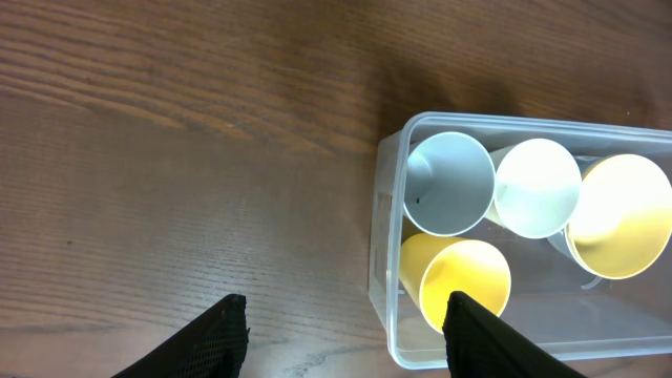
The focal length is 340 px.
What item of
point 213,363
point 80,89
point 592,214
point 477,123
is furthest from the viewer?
point 592,214

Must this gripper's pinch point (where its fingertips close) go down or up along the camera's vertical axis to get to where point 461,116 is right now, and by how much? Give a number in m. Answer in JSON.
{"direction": "up", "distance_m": 0.085}

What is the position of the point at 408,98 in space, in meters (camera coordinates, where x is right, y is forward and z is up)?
(0.068, 0.335, 0.089)

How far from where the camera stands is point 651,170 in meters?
0.315

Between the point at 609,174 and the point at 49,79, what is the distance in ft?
1.645

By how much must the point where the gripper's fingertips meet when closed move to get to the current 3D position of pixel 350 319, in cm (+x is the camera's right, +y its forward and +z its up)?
(1.2, 24.5, -9.7)

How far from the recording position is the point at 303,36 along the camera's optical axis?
1.022ft

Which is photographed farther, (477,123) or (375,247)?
(375,247)

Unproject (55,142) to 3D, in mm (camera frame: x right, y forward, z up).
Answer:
(-236, 279, 39)

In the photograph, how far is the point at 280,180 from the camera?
1.041 ft

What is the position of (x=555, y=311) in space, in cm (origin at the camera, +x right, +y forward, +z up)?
(24.6, 38.4, -13.9)

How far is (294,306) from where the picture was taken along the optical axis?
0.328 meters

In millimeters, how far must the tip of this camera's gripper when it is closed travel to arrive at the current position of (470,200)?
212

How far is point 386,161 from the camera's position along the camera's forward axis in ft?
0.978

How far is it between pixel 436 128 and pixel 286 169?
141 mm

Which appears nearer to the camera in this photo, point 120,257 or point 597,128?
point 597,128

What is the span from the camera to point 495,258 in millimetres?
269

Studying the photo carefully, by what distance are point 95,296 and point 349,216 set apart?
0.771 feet

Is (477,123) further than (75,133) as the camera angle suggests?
No

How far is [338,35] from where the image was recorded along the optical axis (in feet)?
1.041

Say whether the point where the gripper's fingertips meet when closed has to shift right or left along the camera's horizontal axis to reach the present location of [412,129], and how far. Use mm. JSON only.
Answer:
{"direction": "right", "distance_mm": 51}

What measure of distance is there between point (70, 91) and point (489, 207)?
1.145ft

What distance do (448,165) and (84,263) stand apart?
0.328 meters

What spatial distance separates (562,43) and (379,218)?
0.278m

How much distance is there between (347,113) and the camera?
32.4cm

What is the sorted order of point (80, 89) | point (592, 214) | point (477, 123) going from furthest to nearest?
point (592, 214)
point (80, 89)
point (477, 123)

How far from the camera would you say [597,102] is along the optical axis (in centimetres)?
37.6
